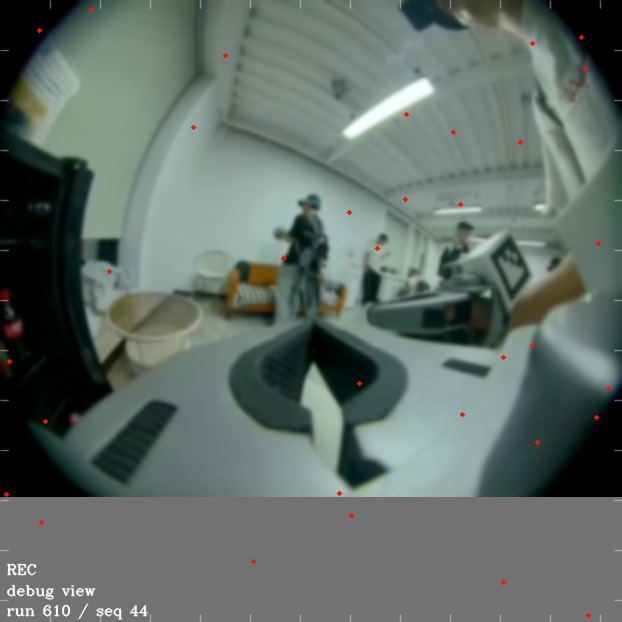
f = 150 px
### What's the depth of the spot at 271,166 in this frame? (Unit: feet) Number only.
7.6

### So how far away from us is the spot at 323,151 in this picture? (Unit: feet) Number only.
8.3

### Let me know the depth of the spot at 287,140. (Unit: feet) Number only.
7.3

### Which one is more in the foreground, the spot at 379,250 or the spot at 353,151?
spot at 353,151

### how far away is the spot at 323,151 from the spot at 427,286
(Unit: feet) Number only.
11.3

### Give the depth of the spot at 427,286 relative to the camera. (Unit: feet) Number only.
8.3

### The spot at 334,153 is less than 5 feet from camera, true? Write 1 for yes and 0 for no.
0

